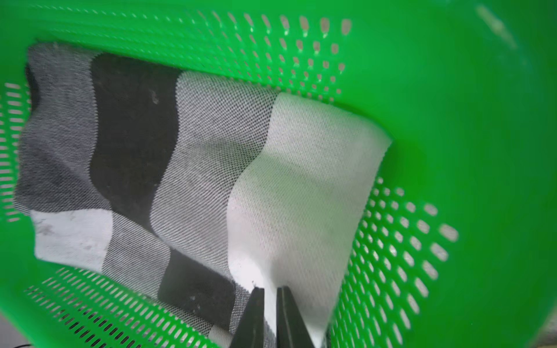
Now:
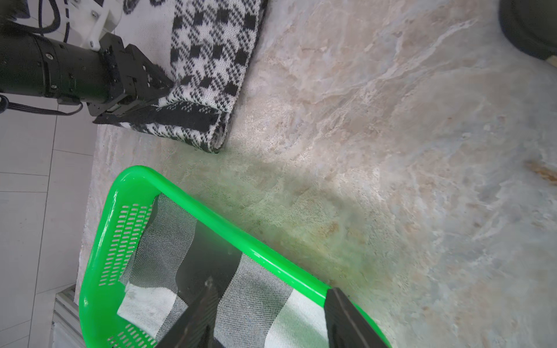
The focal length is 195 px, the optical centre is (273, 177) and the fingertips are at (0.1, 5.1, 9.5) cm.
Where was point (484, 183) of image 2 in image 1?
out of view
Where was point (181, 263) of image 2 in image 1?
[93, 155]
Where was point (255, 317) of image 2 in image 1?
[212, 187]
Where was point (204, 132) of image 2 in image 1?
out of view
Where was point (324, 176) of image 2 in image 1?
out of view
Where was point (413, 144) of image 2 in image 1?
out of view
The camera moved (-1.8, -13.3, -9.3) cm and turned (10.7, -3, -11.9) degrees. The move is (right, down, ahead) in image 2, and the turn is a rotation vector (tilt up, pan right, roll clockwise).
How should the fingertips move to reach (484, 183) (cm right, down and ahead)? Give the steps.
Same point in image 1: out of view, so can't triangulate
Depth by eye ≈ 19.3 cm
Right of the camera = (x - centre x) · depth / focal length = (484 - 273) · 19.3 / 195 = 20.9 cm
Down from the camera = (y - centre y) · depth / focal length = (183 - 177) · 19.3 / 195 = 0.6 cm
Offset = (right, down, depth) - fingertips = (20.9, 0.6, 19.3) - (0.1, 5.1, 9.5) = (20.8, -4.5, 9.8) cm
Would the fingertips close on that exact spot? no
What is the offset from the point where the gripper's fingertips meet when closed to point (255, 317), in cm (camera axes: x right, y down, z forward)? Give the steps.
Same point in image 1: (212, 187)
Lens distortion: small, but non-square pixels can throw off triangulation
Depth by eye ≈ 24.2 cm
Right of the camera ≈ -2.2 cm
Down from the camera ≈ 16.2 cm
Offset = (right, down, depth) - fingertips = (-2.2, 16.2, 24.2) - (0.1, 5.1, 9.5) = (-2.3, 11.1, 14.7) cm
Would the fingertips close on that exact spot? no
